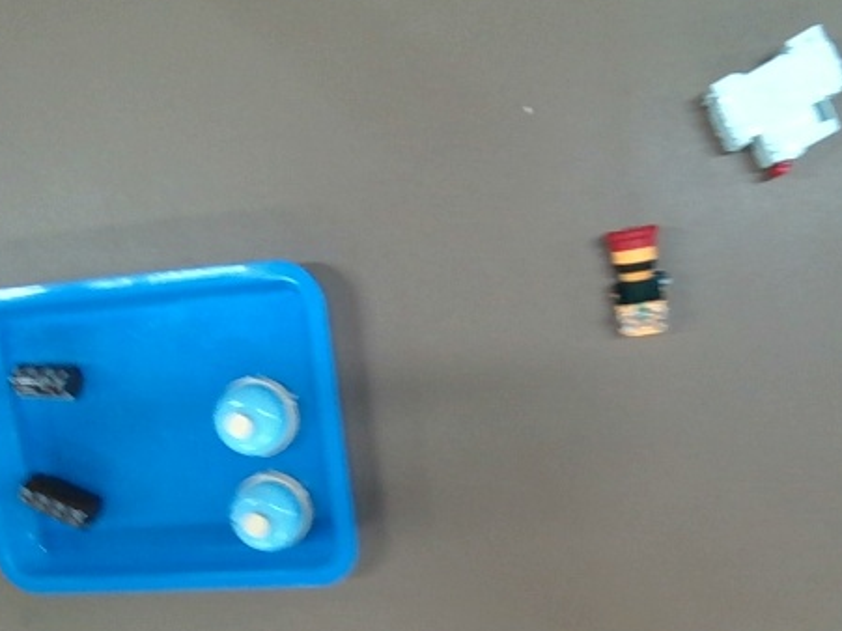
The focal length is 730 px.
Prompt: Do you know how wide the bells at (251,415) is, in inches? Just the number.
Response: 2.4

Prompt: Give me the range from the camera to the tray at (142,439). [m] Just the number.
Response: 0.619

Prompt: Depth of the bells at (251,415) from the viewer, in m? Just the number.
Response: 0.559

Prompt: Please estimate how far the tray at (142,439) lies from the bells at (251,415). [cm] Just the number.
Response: 13.0

